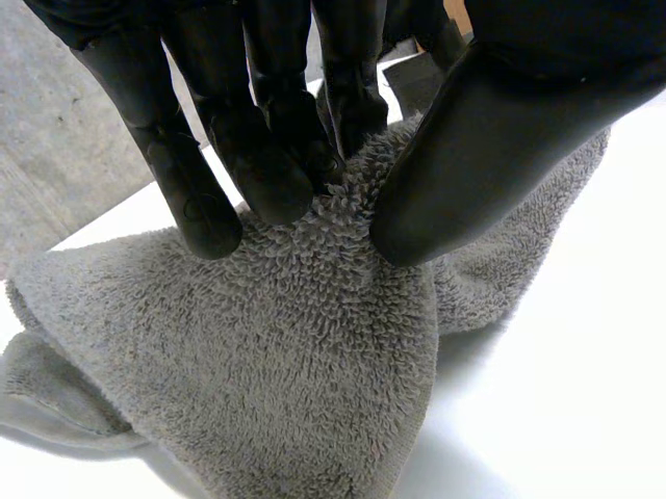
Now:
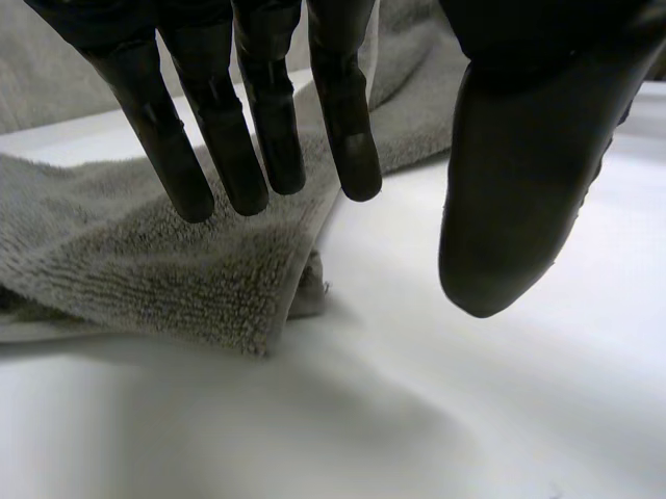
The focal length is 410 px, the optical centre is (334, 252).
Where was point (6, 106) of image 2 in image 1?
[54, 217]
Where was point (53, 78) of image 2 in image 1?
[84, 179]
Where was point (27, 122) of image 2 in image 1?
[74, 225]
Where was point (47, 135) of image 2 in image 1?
[97, 231]
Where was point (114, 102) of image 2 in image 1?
[139, 182]
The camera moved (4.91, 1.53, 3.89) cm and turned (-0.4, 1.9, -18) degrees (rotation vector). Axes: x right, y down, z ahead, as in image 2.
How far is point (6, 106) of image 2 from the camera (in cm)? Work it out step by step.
In image 1: (54, 217)
Lens distortion: small
Corrected for the turn = (54, 217) rotated by (0.4, -1.9, 18) degrees = (59, 124)
Parallax in x = 59 - 6 = 53 px
Pixels from centre = 59 - 334 = -275 px
Depth = (focal length * move right - pixels from centre * move ahead) / parallax = (410 * 4.91 - (-275) * 3.89) / 53 = (2013.1 - (-1069.75)) / 53 = 3082.85 / 53 = 58.2 cm
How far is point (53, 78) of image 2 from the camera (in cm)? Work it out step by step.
In image 1: (84, 179)
Lens distortion: small
Corrected for the turn = (84, 179) rotated by (0.4, -1.9, 18) degrees = (101, 97)
Parallax in x = 101 - 53 = 48 px
Pixels from centre = 101 - 334 = -233 px
Depth = (focal length * move right - pixels from centre * move ahead) / parallax = (410 * 4.91 - (-233) * 3.89) / 48 = (2013.1 - (-906.37)) / 48 = 2919.47 / 48 = 60.8 cm
